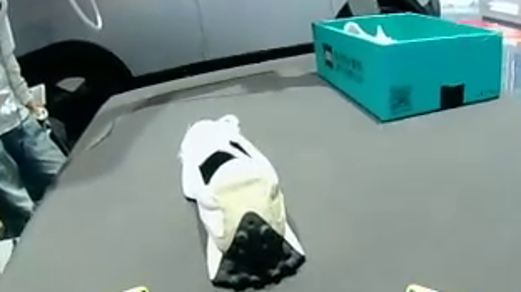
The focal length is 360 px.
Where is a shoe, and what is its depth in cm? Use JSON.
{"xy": [231, 182], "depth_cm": 28.1}
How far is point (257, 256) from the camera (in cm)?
29.4
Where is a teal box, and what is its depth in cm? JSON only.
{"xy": [443, 65], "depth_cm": 56.7}
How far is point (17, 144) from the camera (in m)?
1.116
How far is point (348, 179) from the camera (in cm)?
45.9
